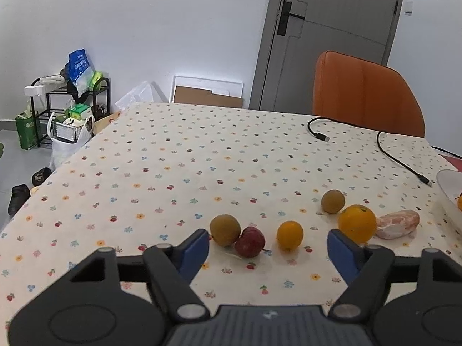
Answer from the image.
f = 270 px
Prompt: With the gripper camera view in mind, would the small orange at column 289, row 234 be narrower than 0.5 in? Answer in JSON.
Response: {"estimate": false}

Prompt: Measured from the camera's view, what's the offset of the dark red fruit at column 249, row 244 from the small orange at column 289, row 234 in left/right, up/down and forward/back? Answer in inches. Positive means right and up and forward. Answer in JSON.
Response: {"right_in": -1.3, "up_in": -0.1, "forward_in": -0.7}

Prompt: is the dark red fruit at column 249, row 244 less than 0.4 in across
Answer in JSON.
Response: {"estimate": false}

